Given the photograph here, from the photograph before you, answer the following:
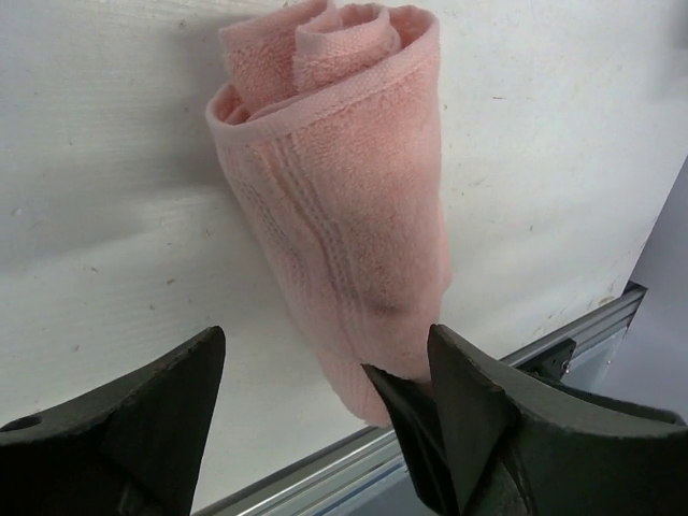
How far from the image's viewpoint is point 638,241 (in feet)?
1.79

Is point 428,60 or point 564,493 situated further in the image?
point 428,60

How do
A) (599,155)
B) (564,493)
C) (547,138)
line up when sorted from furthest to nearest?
(599,155)
(547,138)
(564,493)

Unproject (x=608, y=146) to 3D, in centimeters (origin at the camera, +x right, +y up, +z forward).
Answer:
(24.2, 10.8, 38.8)

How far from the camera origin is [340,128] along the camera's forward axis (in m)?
0.13

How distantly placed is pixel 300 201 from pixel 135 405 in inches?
3.13

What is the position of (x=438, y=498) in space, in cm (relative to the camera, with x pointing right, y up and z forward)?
(4.1, -11.1, 19.5)

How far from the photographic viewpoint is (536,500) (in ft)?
0.23

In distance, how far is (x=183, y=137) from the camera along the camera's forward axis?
17.6 cm

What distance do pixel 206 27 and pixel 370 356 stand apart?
15.2 centimetres

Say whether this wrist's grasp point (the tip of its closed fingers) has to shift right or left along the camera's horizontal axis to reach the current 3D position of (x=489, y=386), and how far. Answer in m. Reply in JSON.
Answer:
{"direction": "right", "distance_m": 0.038}

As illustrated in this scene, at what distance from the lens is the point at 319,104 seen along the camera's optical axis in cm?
12.1

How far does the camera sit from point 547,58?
0.28 m

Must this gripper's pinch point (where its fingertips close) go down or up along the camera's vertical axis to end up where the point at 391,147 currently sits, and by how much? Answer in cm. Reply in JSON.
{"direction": "up", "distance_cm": 6.1}

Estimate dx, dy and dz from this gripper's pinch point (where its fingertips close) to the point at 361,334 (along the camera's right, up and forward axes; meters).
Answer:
(0.013, -0.007, 0.034)

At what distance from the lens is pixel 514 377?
0.317ft

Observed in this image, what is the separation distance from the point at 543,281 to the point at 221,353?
0.38 m

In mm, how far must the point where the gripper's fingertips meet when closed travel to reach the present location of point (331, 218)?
39

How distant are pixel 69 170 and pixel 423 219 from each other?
5.36 inches

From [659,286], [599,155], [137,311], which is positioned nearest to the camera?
[137,311]

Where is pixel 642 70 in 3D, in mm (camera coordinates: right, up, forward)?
(255, 167, 362)

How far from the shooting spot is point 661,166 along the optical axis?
0.48 metres

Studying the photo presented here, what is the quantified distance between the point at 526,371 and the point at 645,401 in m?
0.36

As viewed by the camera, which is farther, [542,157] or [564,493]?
[542,157]

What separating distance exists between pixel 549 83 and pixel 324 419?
301mm

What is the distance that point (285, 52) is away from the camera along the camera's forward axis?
0.14 m

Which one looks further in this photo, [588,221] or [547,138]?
[588,221]
